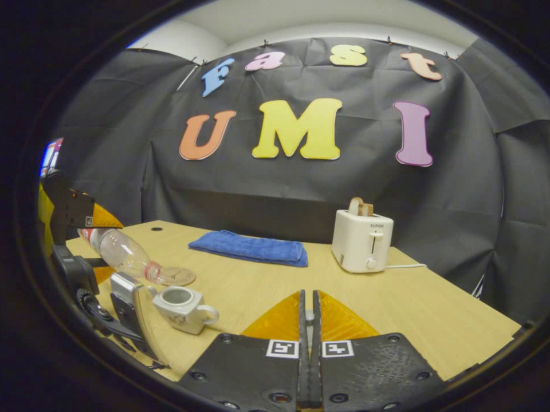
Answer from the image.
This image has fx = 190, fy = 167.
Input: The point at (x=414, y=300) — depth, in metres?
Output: Around 0.255 m.
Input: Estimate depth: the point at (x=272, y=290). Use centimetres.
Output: Somewhere near 33.9 cm.
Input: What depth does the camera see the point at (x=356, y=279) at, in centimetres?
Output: 38.6 cm, roughly.
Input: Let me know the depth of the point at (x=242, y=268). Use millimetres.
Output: Its depth is about 438 mm.
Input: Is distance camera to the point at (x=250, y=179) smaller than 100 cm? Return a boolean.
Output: true
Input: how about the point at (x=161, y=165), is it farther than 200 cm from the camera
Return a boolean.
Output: false
